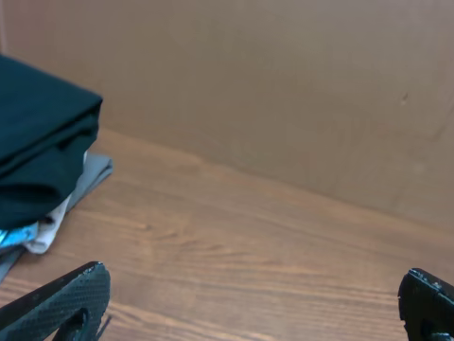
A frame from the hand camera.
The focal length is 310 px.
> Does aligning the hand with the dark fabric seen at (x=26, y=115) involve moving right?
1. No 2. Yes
1
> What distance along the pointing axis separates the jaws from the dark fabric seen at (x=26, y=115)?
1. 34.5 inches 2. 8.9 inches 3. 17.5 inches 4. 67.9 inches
2
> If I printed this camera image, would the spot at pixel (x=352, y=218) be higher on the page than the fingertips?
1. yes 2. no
1
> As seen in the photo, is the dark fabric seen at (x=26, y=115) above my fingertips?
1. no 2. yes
2
